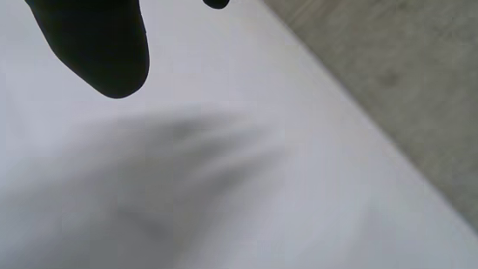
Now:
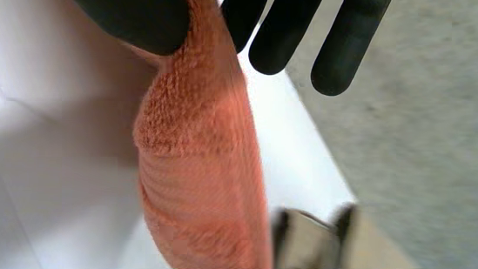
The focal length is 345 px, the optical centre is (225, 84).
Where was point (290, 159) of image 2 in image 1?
[436, 245]
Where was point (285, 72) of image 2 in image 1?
[386, 137]
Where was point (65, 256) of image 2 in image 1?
out of view
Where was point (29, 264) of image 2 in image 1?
out of view
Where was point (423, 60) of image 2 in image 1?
out of view
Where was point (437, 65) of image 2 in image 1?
out of view
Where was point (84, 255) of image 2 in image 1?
out of view
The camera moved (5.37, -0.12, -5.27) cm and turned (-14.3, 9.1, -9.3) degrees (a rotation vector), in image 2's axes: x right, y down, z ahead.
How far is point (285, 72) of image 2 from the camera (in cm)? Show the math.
In image 1: (386, 137)
Lens distortion: small
With the camera's turn undone = (386, 137) rotated by (14.3, -9.1, 9.3) degrees = (319, 69)
Shift in x = 319 - 285 = 34 px
Pixels from centre = 319 - 225 = 94 px
Depth = (focal length * move right - pixels from centre * move ahead) / shift = (345 * 5.37 - 94 * (-5.27)) / 34 = (1852.65 - (-495.38)) / 34 = 2348.03 / 34 = 69.1 cm
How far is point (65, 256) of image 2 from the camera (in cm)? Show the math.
In image 1: out of view, so can't triangulate
Depth ~ 21.3 cm
